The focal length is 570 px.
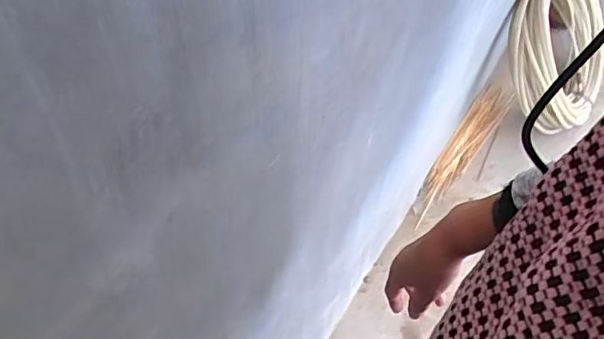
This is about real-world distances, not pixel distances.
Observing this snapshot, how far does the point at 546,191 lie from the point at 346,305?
114.5 cm

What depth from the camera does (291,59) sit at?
0.485 m

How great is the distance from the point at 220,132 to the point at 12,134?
0.179 m

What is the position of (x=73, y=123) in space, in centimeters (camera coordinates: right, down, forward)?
(-11.8, -2.4, 29.6)

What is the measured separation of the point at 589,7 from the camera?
5.849 ft

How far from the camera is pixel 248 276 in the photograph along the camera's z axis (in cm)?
63.4

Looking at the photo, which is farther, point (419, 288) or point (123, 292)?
point (419, 288)

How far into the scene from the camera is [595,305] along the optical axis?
228mm

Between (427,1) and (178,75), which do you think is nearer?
(178,75)

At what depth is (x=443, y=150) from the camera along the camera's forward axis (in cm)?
163.8

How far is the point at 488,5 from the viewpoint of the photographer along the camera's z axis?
47.66 inches

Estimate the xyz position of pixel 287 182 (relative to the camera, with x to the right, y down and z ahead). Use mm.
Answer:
(-16, 13, 611)

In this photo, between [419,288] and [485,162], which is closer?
[419,288]

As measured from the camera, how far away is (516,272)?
0.292 metres

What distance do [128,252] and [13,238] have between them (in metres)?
0.111

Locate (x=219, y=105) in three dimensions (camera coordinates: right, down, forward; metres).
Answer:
(-0.059, -0.046, 0.413)

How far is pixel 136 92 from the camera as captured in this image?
0.329 meters

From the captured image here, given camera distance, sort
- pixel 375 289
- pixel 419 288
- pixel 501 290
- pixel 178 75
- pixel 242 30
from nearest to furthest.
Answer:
1. pixel 501 290
2. pixel 178 75
3. pixel 242 30
4. pixel 419 288
5. pixel 375 289

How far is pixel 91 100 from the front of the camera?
298 mm

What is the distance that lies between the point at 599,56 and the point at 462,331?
5.853 ft

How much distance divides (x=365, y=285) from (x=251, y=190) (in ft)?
3.247

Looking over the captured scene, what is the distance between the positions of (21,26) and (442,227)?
0.460 m

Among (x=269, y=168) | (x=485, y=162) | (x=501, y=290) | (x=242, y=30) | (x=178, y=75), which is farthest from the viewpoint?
(x=485, y=162)
